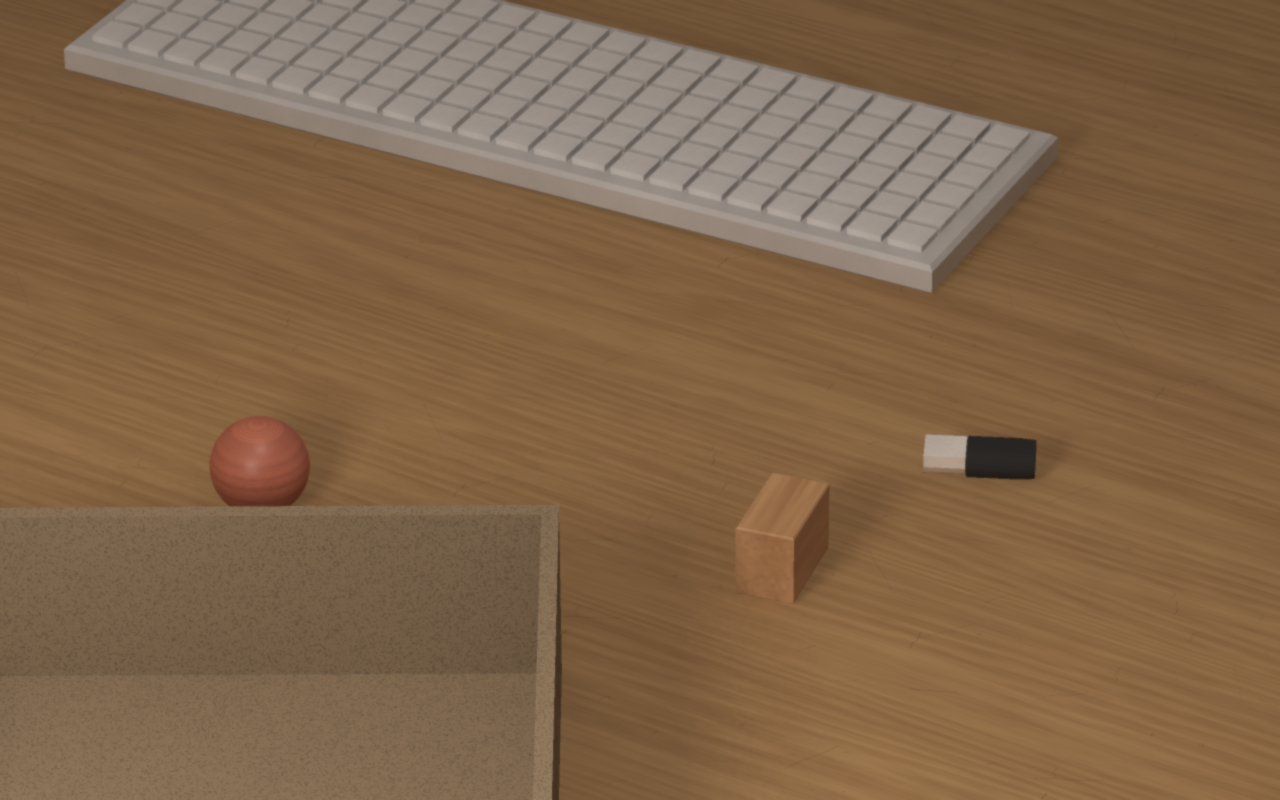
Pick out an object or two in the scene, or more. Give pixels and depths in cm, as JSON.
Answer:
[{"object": "block", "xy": [782, 538], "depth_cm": 210.4}, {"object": "ball", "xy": [259, 463], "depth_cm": 214.9}]

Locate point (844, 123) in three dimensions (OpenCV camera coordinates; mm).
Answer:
(90, -122, 2408)

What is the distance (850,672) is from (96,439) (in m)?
0.344

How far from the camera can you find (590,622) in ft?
6.923

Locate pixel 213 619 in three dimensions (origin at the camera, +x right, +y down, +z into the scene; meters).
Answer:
(-0.161, 0.083, 2.063)

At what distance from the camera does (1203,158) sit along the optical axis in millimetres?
2413

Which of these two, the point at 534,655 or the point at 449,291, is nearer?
the point at 534,655

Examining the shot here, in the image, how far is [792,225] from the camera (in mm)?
2338

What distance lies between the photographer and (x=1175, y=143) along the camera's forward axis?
2.424 meters

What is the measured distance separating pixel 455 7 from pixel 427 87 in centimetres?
7.6

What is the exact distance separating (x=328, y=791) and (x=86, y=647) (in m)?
0.122

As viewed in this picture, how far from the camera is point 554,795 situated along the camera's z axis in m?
1.932

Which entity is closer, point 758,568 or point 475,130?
point 758,568

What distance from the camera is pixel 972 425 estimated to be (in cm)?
222.8

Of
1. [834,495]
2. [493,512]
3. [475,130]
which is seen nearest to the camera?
[493,512]

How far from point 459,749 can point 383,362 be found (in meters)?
0.282

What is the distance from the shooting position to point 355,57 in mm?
2465

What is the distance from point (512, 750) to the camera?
6.673 feet
